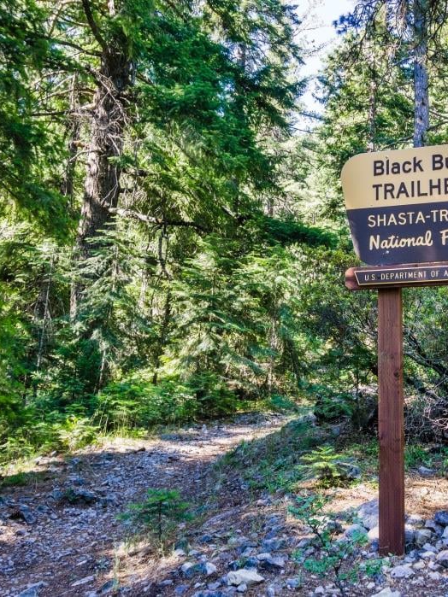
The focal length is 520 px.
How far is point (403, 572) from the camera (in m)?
3.904
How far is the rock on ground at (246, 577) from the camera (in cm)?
403.5
